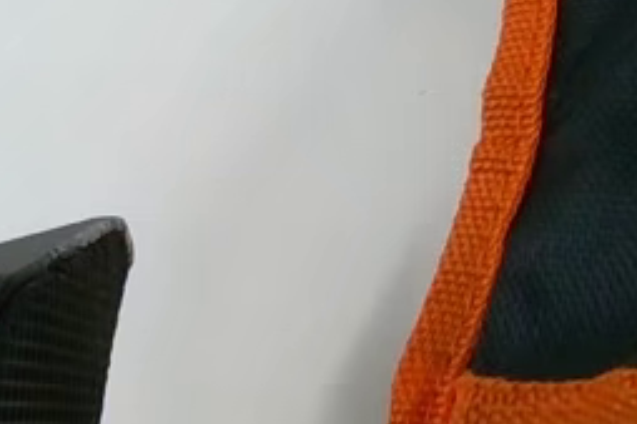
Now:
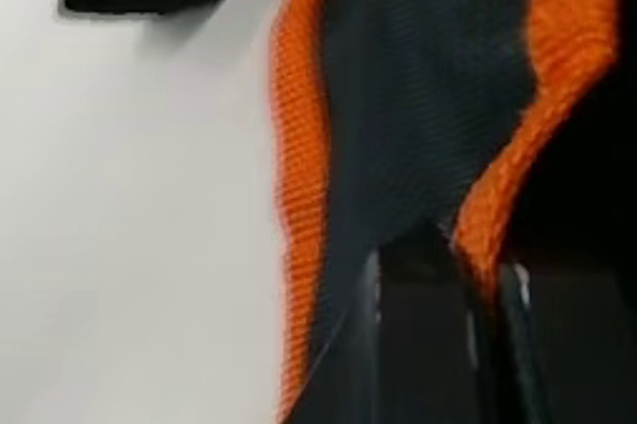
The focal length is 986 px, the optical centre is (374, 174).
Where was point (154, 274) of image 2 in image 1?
out of view
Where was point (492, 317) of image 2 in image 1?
on the gripper
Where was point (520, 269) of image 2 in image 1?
on the gripper
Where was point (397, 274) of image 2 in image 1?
on the gripper
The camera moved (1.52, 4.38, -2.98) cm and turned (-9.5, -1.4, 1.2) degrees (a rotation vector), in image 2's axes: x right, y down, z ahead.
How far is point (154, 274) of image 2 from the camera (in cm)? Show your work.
Same point in image 1: out of view, so can't triangulate
Estimated depth ≈ 15.0 cm
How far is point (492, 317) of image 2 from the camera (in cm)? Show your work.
Same point in image 1: it moves with the camera, so can't triangulate
Estimated depth ≈ 7.8 cm
